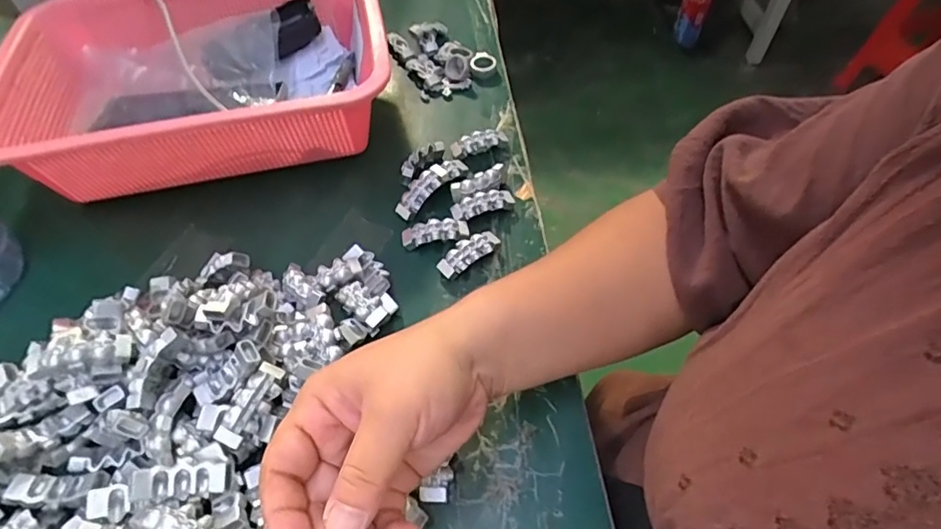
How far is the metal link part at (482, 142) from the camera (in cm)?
45.0
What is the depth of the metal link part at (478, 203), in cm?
41.1
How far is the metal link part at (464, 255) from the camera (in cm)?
37.9
